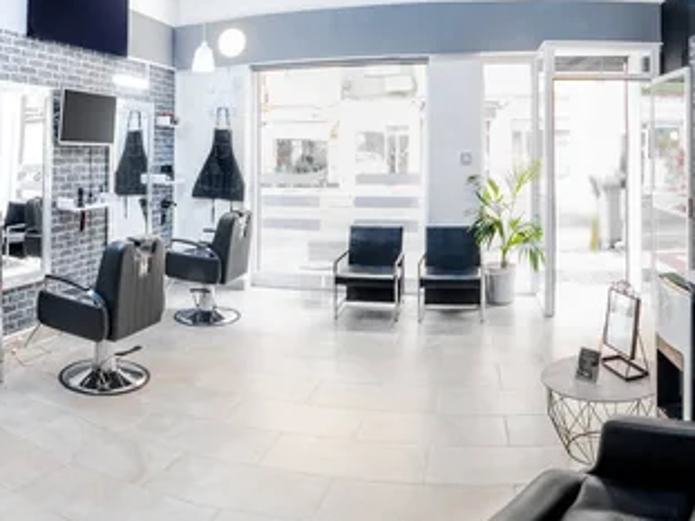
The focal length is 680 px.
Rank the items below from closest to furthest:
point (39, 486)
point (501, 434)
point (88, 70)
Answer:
point (39, 486)
point (501, 434)
point (88, 70)

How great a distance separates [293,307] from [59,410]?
3.04 metres

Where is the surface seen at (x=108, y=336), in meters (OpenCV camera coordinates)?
(-1.38, 0.45, 3.82)

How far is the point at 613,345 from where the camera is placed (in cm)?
379

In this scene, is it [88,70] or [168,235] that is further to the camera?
[168,235]

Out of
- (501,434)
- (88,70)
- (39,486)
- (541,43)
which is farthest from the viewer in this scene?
(541,43)

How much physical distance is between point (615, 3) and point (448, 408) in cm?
438

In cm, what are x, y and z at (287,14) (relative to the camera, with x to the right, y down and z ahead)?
(-61, -248, 672)

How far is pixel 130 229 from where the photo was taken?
20.3 ft

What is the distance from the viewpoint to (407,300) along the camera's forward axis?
6.90m

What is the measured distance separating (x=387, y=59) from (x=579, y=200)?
3.75m

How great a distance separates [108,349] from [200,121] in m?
3.62

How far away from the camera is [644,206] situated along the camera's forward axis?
7252mm

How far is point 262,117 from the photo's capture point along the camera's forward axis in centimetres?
720

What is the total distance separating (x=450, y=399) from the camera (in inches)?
168

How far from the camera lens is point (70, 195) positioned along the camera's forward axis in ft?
17.2

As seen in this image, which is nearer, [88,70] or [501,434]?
[501,434]

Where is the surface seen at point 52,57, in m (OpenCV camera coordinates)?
(-2.32, -1.60, 4.98)

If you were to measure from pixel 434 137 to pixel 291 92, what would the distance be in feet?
5.16

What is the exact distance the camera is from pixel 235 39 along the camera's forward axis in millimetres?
6878

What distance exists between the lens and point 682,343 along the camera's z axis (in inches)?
107

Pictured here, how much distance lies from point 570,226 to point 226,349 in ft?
19.3

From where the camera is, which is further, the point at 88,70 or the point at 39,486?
the point at 88,70
